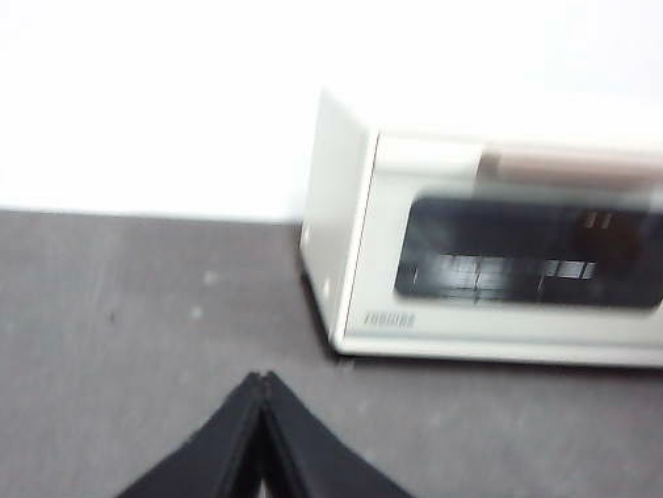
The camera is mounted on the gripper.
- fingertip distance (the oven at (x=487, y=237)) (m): 0.37
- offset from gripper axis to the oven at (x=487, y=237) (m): right 0.17, down 0.06
